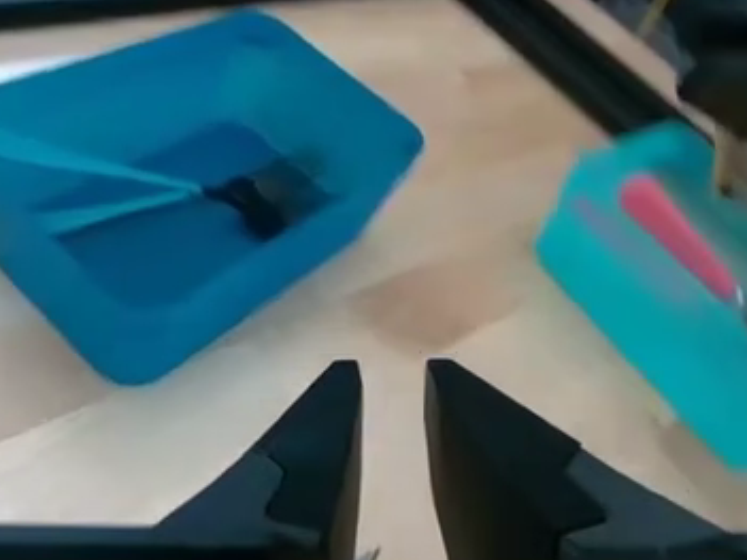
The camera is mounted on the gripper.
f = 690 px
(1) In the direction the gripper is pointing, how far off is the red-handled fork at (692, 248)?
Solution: 8.8 in
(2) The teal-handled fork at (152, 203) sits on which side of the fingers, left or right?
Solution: left
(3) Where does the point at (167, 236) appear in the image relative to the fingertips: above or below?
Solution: above
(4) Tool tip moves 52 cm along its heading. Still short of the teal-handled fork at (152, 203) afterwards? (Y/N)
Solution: N
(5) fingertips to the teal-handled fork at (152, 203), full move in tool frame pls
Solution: left: 3.8 in / down: 1.2 in / forward: 9.1 in
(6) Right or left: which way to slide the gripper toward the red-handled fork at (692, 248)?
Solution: right
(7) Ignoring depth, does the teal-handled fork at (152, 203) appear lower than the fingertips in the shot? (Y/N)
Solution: N
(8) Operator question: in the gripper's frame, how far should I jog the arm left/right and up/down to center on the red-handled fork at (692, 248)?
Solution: right: 6.6 in / down: 2.0 in
